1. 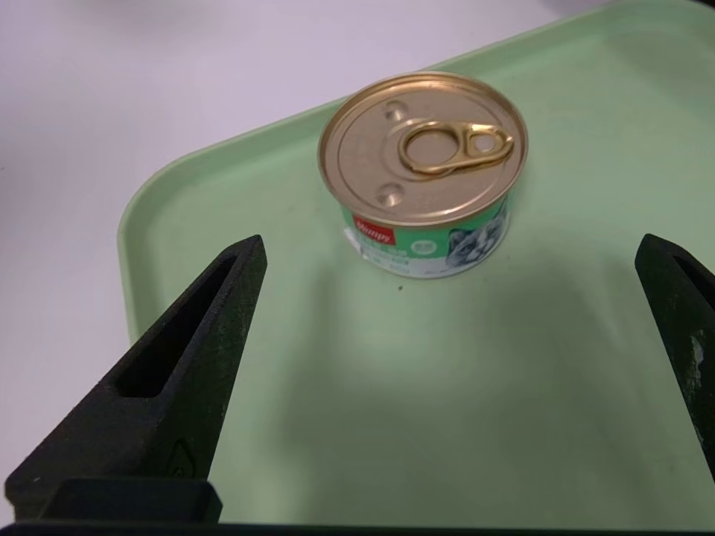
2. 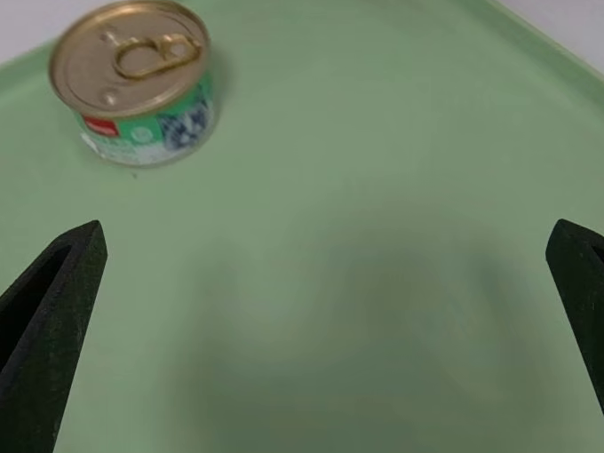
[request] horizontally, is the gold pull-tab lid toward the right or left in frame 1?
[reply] right
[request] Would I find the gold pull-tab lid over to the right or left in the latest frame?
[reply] left
